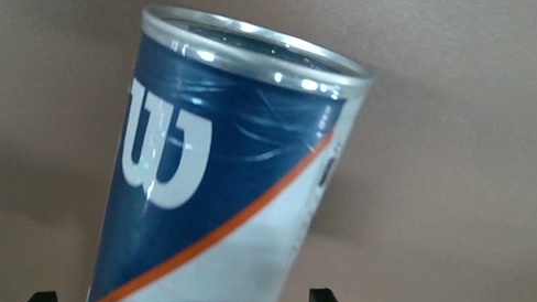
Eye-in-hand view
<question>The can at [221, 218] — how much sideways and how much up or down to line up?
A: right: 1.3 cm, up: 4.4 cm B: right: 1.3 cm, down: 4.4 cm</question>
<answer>A</answer>
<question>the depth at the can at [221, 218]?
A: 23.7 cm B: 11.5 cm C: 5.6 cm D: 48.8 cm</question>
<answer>B</answer>
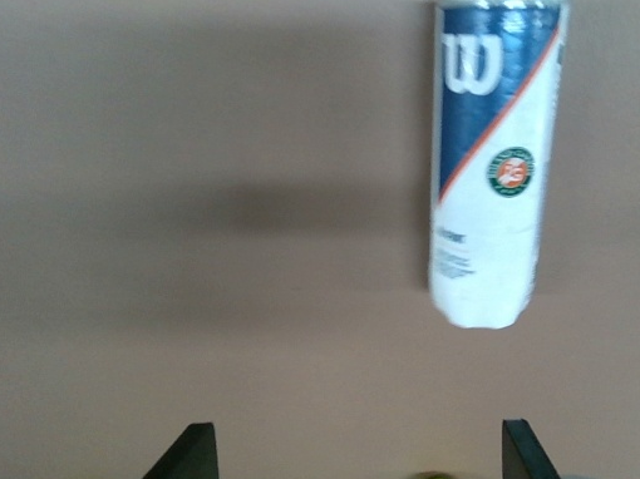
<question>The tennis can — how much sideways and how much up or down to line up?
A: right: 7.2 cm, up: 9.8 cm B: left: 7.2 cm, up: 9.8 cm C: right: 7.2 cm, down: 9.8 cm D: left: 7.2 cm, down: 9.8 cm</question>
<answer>A</answer>
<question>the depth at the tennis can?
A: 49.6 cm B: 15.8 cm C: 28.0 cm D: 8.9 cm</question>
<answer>C</answer>
